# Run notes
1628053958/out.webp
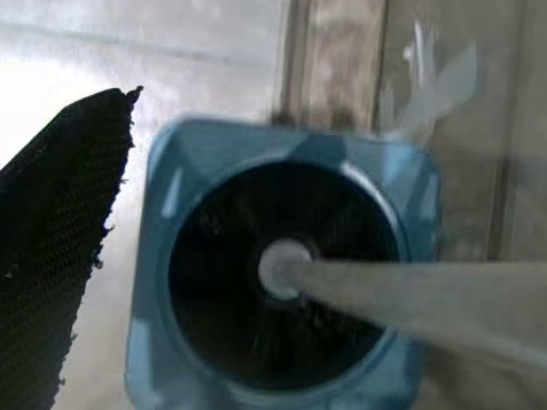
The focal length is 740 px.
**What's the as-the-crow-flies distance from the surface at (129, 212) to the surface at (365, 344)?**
I get 19.8 centimetres.

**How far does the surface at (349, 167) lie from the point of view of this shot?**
About 24.8 centimetres.

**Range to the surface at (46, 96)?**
Around 40.5 centimetres.

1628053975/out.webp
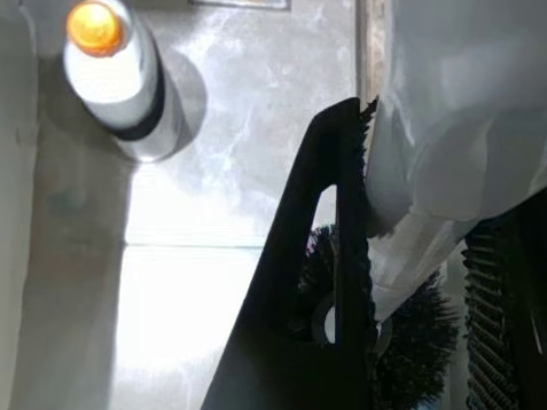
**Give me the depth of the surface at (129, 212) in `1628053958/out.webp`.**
I'd say 41.5 centimetres.

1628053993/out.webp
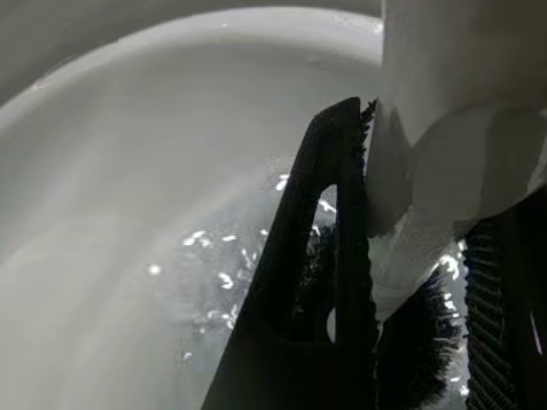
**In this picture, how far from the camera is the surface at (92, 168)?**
Roughly 30.3 centimetres.

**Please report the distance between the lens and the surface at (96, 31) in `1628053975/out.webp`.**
Approximately 45.4 centimetres.

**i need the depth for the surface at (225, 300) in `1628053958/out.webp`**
It's roughly 25.1 centimetres from the lens.

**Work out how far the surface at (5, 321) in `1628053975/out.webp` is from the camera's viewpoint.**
I'd estimate 68.6 centimetres.

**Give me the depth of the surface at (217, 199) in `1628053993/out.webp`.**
Looks like 33.4 centimetres.

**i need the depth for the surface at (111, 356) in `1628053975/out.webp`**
The camera is 72.0 centimetres from the surface at (111, 356) in `1628053975/out.webp`.

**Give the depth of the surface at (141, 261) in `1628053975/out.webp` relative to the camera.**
I'd say 72.8 centimetres.

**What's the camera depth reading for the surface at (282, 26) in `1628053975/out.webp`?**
I'd estimate 74.6 centimetres.

